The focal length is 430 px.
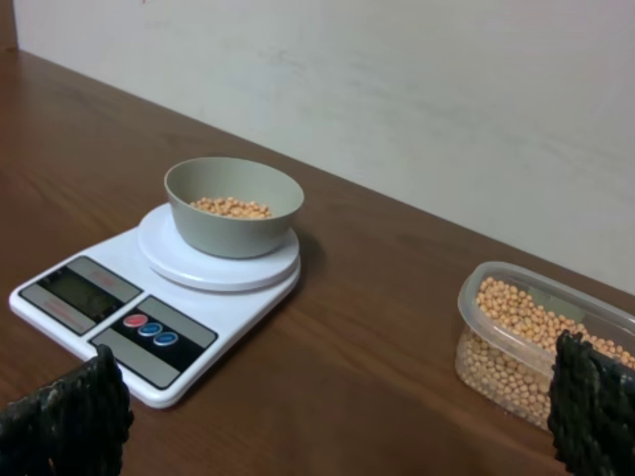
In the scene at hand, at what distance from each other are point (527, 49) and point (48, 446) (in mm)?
593

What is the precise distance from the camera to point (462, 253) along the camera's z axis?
0.541 meters

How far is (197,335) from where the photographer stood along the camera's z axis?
1.013 ft

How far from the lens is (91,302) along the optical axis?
0.319 meters

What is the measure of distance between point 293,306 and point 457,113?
361 mm

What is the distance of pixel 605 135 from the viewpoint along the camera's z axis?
50.6 centimetres

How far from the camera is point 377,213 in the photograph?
59.1 centimetres

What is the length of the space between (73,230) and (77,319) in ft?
0.484

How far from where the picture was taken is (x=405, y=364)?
1.161ft

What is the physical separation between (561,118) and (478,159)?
0.110 m

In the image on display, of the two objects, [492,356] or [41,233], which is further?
[41,233]

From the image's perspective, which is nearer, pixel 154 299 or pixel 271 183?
pixel 154 299

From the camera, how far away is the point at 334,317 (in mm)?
385

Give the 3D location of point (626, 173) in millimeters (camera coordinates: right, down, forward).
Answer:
(379, -79, 511)

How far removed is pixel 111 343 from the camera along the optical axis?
0.962 ft

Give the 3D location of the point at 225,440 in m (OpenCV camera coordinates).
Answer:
(-0.057, 0.125, 0.266)

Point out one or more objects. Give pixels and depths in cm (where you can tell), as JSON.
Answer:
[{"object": "bowl", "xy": [234, 205], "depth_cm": 42.0}, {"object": "clear tub", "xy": [516, 347]}]

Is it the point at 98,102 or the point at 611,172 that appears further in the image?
the point at 98,102
